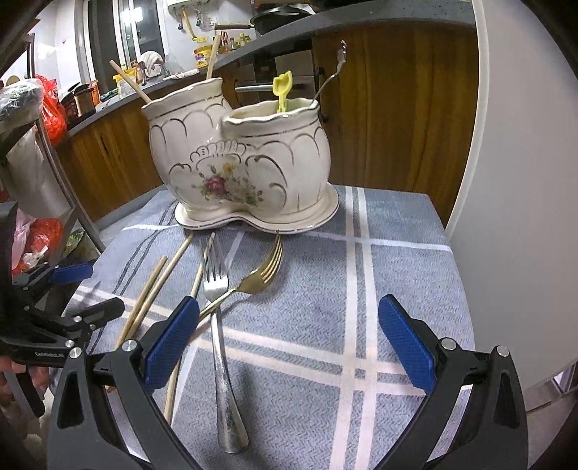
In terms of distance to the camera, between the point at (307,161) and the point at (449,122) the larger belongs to the point at (449,122).
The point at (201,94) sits 5.7 inches from the camera.
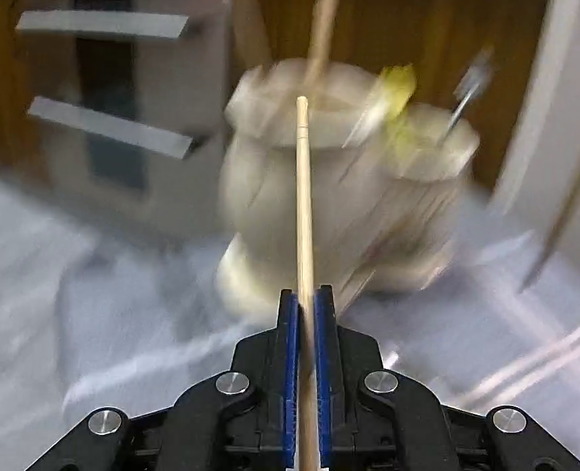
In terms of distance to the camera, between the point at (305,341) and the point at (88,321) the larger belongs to the point at (88,321).
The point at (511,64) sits 17.2 inches from the camera.
